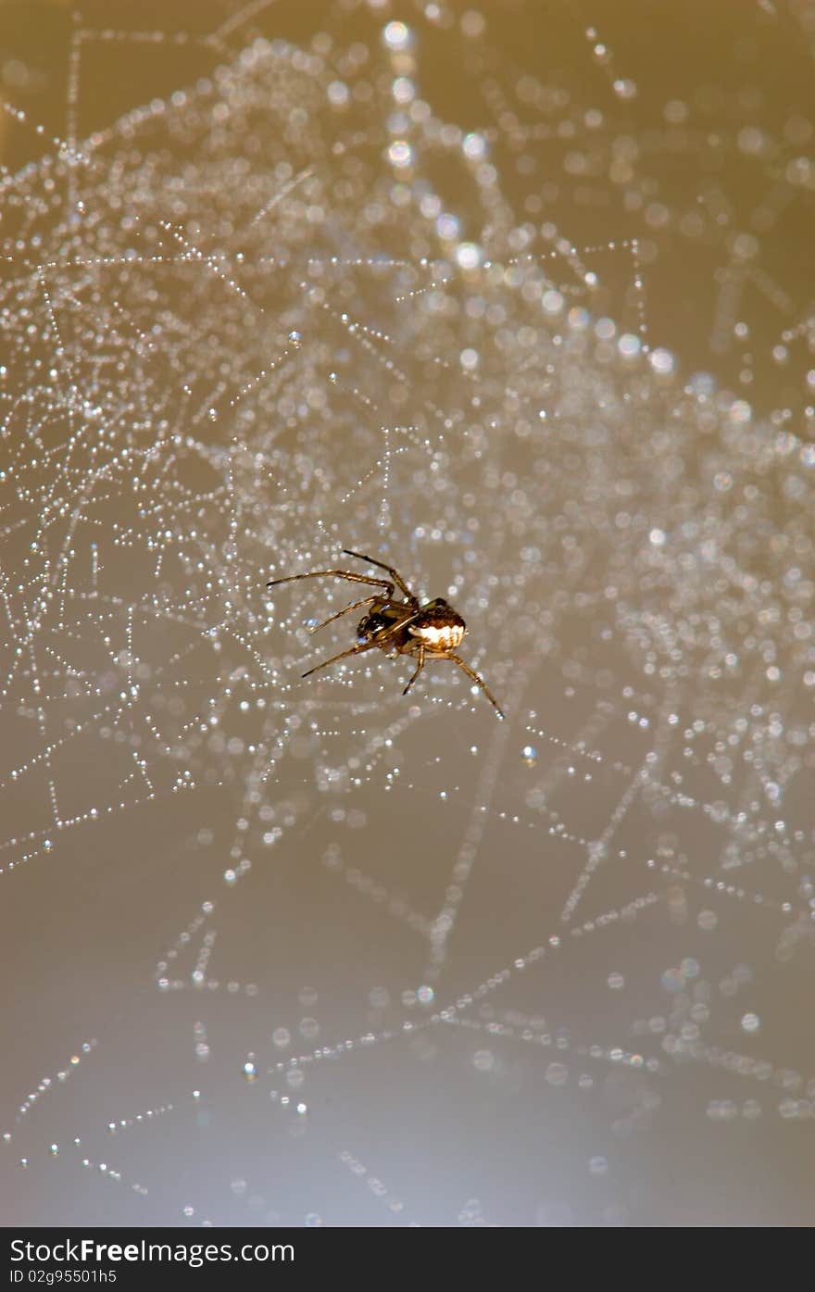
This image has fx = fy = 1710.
Measured from the camera, the spider at 398,623 is 0.077 m away.
In the real scene, the surface at 382,1106 and the spider at 398,623 are separated by 0.027 m, point to point.
The distance from the camera to the surface at 382,1106 is 0.088 m.
distance from the surface at 308,336 to the surface at 338,14 is roughly 0.022 m
From where the picture was taken, the surface at 686,598 is about 0.097 m away.
